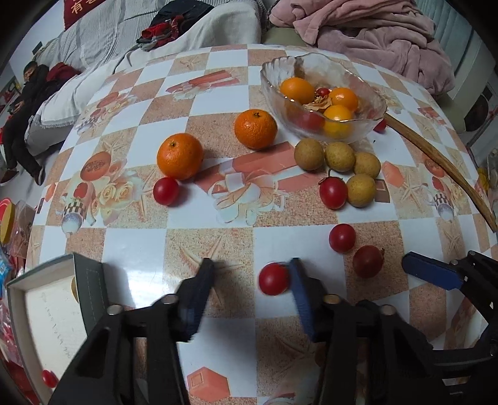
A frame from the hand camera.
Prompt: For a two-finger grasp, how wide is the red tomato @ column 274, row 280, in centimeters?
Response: 2 centimeters

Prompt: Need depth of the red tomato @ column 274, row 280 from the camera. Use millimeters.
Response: 108 millimeters

